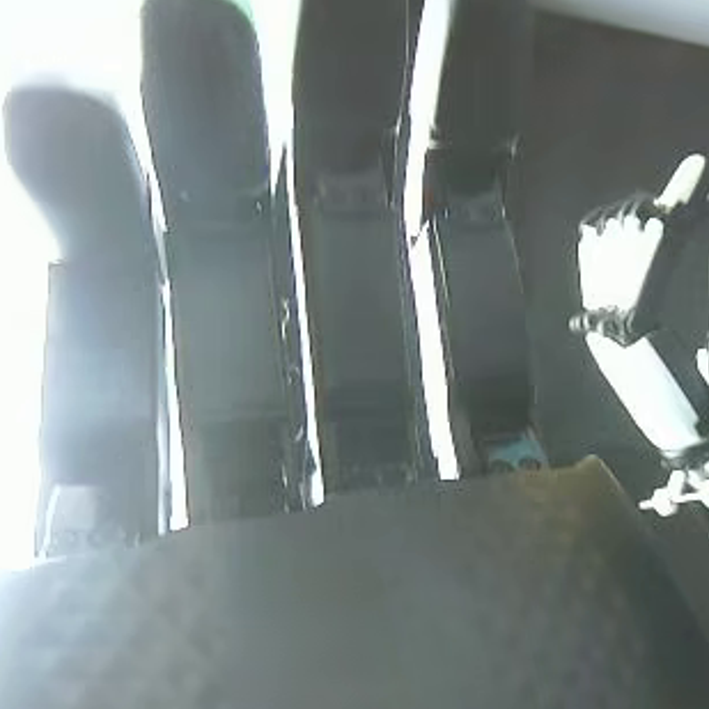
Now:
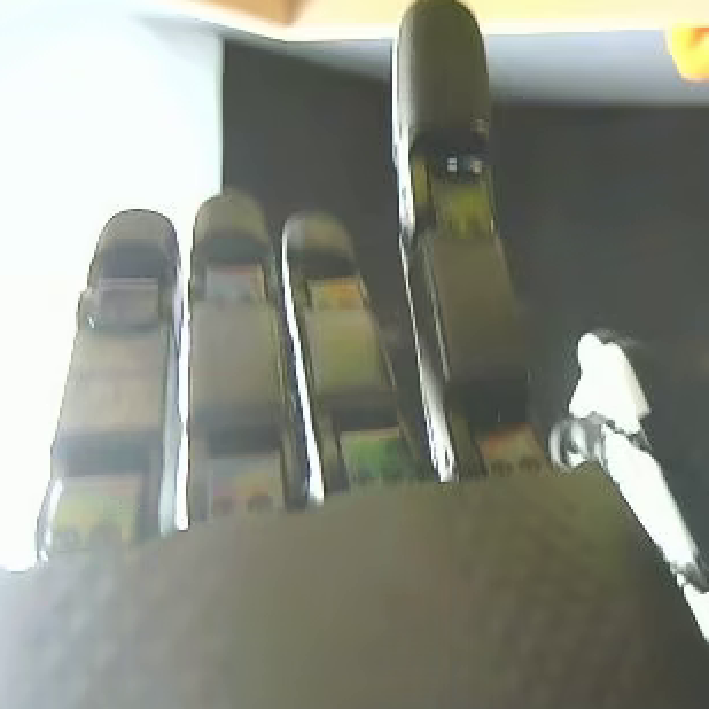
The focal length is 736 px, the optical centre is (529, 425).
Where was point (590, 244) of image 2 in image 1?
[592, 149]
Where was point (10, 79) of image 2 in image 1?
out of view
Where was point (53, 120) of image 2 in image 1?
out of view
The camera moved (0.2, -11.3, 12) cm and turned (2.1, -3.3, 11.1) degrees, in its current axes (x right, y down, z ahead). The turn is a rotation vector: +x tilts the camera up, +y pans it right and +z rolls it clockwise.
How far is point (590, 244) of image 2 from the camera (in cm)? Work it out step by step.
Same point in image 1: (592, 149)
Lens distortion: small
Without the rotation = (592, 149) rotated by (-2.1, 3.3, -11.1) degrees = (582, 167)
Parallax in y = 167 - 244 = -77 px
Pixels from centre = 167 - 425 = -258 px
Depth = (focal length * move down - pixels from centre * move ahead) / parallax = (736 * (-11.3) - (-258) * 12) / (-77) = (-8316.8 - (-3096)) / (-77) = -5220.8 / (-77) = 67.8 cm
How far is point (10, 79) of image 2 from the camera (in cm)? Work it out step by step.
Same point in image 1: out of view, so can't triangulate
Estimated depth ~ 33.4 cm
